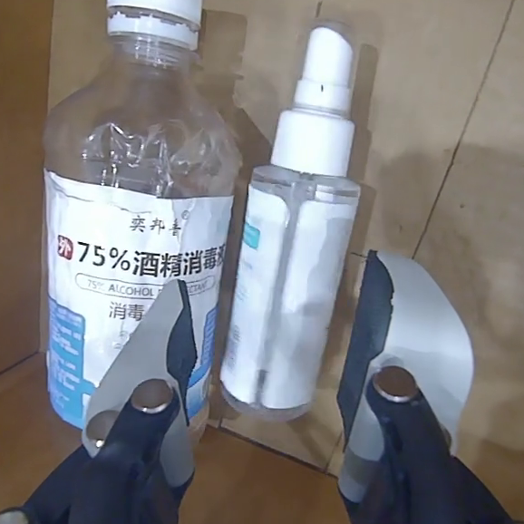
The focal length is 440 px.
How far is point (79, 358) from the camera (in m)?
0.15
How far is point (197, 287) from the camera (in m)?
0.15
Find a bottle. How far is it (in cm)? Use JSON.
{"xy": [141, 169], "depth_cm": 12.9}
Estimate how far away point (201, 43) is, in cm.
16.3
